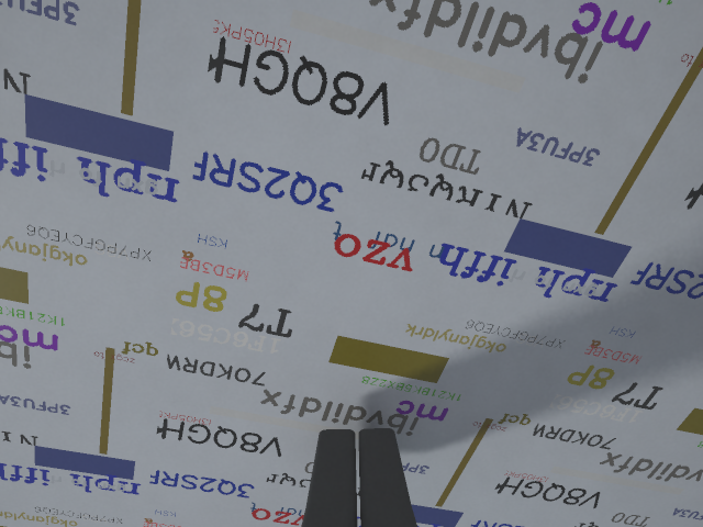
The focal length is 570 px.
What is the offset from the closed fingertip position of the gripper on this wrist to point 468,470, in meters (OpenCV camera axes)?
(0.029, 0.007, 0.012)

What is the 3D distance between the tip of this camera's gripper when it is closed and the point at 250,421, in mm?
27

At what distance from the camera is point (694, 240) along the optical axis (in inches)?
4.32

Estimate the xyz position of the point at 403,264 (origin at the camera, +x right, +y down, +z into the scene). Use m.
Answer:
(0.010, 0.000, 0.111)

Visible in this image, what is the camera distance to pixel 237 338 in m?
0.120

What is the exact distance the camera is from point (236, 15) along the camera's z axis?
0.283 feet

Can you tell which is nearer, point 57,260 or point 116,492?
point 57,260

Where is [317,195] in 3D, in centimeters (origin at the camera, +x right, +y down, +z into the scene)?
(-0.6, -1.2, 10.3)

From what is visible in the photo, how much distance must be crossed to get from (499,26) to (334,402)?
0.086 metres

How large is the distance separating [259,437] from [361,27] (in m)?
0.096

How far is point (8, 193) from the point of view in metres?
0.101

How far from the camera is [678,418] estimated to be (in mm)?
137

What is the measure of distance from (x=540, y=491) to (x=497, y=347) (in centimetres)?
5.4

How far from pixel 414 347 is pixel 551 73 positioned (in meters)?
0.061

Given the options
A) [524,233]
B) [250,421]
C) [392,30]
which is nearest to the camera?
[392,30]

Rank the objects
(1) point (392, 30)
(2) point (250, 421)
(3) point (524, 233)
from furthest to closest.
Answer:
(2) point (250, 421) > (3) point (524, 233) > (1) point (392, 30)

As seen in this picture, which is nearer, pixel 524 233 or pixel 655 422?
pixel 524 233

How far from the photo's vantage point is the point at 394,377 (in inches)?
5.02

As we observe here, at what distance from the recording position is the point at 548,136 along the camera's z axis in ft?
0.320

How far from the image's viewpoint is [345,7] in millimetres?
86

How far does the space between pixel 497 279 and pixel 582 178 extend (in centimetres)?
2.5

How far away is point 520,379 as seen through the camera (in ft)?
0.422

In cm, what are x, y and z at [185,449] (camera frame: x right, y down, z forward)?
(-4.1, 4.6, 13.9)

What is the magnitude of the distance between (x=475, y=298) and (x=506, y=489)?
2.55 inches

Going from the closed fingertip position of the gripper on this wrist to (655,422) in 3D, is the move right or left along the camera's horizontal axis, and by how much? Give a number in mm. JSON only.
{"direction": "right", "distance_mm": 72}
